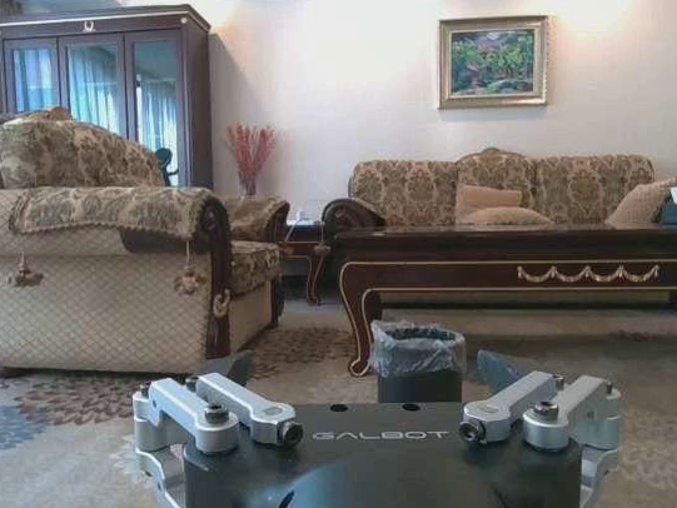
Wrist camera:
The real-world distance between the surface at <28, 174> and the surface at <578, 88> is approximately 3.592 m.
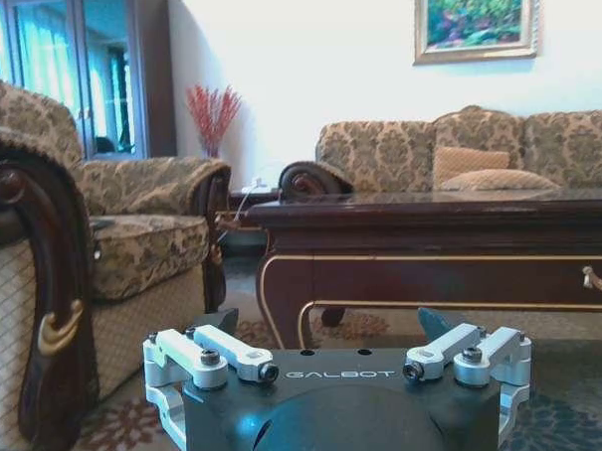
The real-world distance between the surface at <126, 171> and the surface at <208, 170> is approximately 0.353 m.
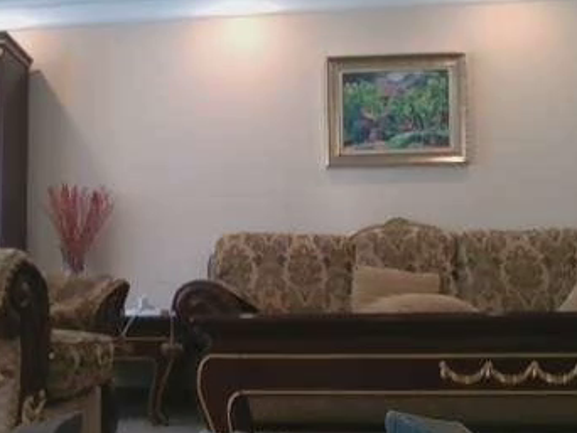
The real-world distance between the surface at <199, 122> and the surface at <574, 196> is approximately 2.180 m.
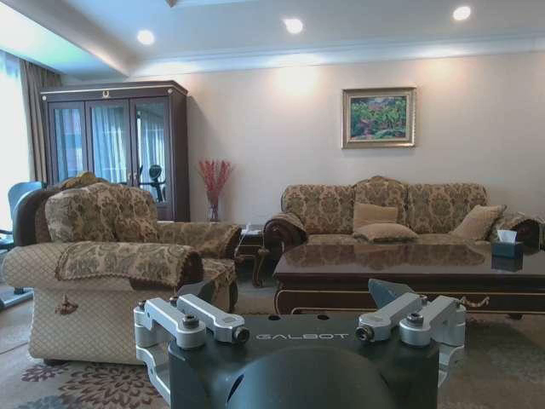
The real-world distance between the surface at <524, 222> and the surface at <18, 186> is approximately 4.285 m.
